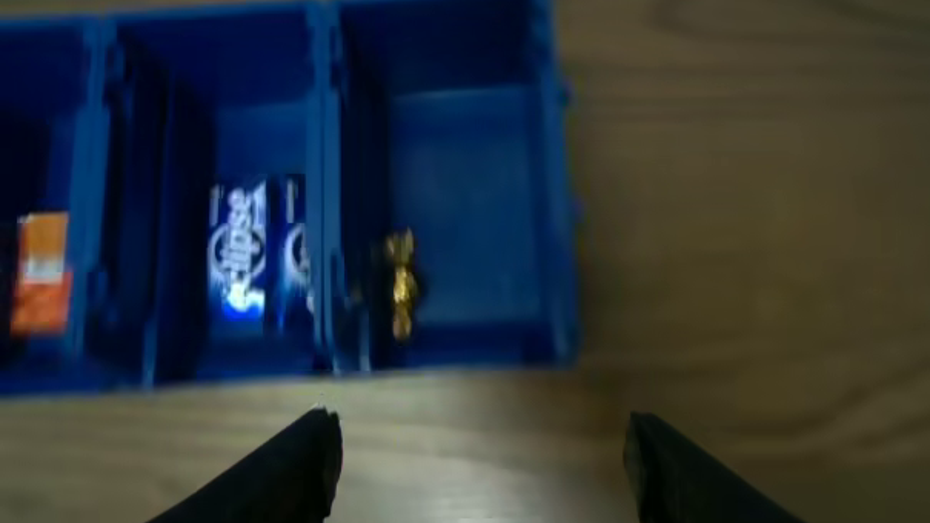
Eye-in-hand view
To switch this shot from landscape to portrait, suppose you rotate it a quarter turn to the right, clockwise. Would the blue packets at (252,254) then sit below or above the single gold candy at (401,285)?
Above.
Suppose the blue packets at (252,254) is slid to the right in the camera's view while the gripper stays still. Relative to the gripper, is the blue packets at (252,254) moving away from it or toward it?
Toward it.
